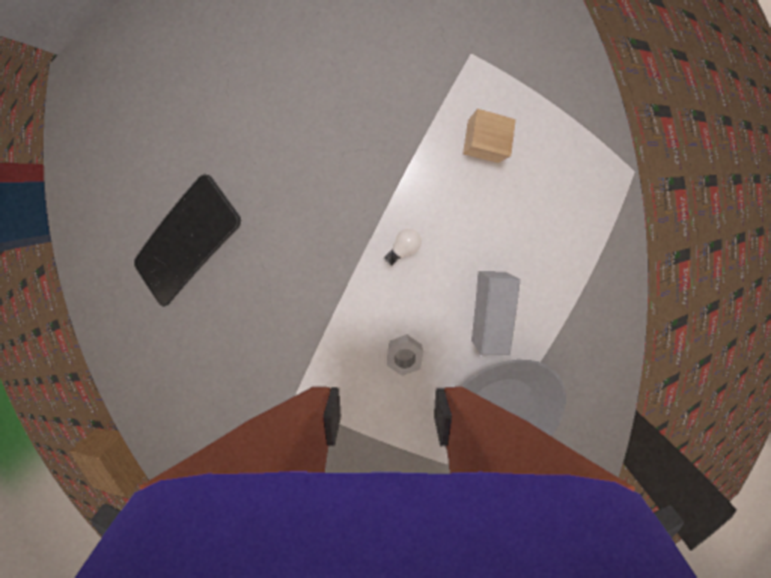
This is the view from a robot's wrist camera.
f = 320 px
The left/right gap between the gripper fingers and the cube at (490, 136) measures 8.3 cm right.
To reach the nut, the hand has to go right.
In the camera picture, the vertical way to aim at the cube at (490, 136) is up.
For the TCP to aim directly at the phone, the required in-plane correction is 20.6 cm left and 3.5 cm up.
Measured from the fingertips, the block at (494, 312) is 18.9 cm away.
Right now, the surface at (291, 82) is 29.7 cm from the gripper tips.
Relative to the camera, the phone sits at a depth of 27.9 cm.
